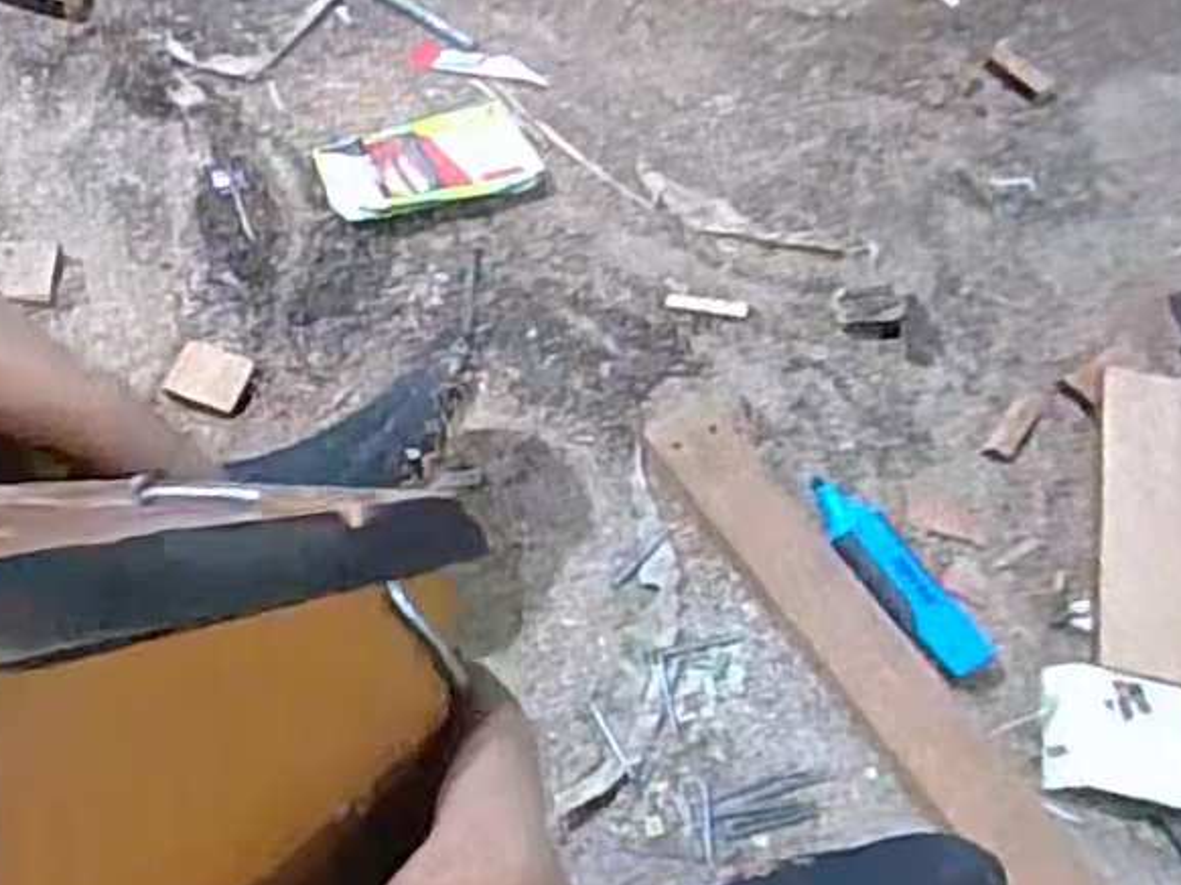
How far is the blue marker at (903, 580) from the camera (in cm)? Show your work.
Edge pixels: (813, 478), (985, 676)
True span across the line of sight ≈ 11.0 cm
Span in the image = √((985 − 813)² + (676 − 478)²) = 262 px
Focal length ≈ 1250 px
Depth = focal length × true span ÷ span in the image = 1250 × 11.0 ÷ 262 = 52.5 cm
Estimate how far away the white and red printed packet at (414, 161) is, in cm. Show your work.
Edge pixels: (322, 192), (533, 144)
True span across the line of sight ≈ 11.3 cm
Span in the image = √((533 − 322)² + (192 − 144)²) = 216 px
Depth = focal length × true span ÷ span in the image = 1250 × 11.3 ÷ 216 = 65.4 cm
